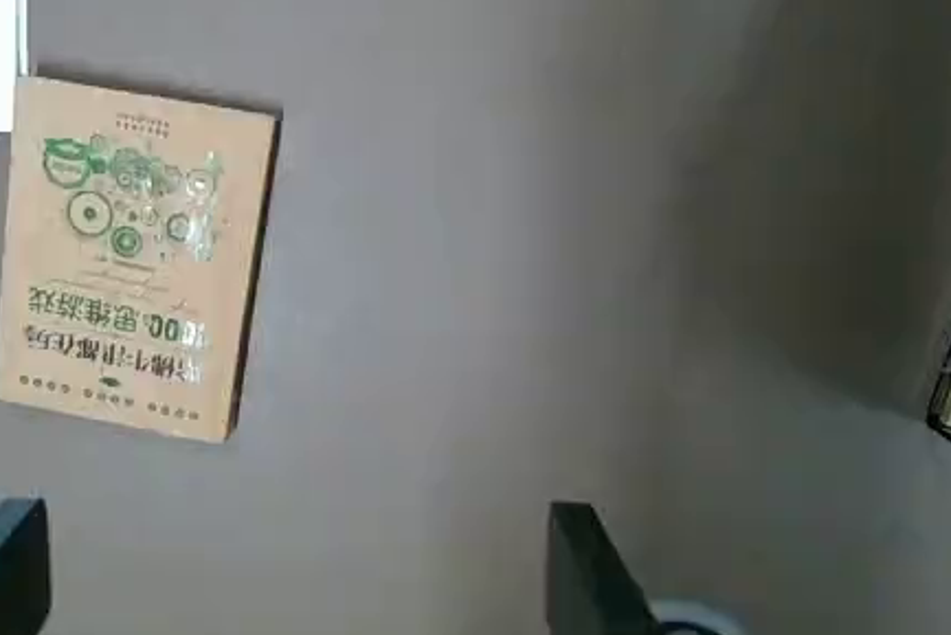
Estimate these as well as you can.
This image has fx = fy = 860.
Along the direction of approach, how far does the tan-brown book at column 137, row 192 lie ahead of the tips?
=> 0.416 m.
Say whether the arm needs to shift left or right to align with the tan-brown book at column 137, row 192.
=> left
